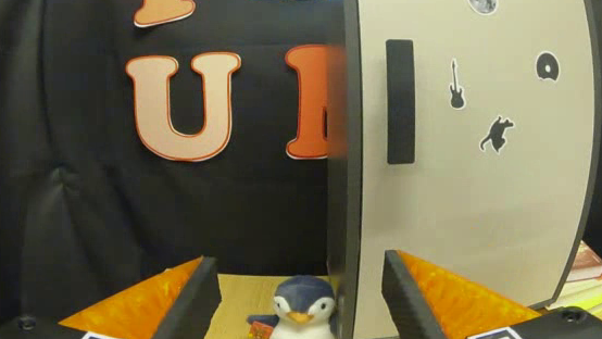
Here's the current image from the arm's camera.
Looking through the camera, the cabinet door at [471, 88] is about 14.2 inches away.
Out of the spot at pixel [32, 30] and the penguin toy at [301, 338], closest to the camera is the penguin toy at [301, 338].
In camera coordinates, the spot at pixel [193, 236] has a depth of 37.0 inches.
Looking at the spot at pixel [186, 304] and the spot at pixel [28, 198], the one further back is the spot at pixel [28, 198].
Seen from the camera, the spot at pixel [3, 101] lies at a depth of 24.4 inches.
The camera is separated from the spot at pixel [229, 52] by 32.2 inches.
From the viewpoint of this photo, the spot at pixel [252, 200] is 35.4 inches away.
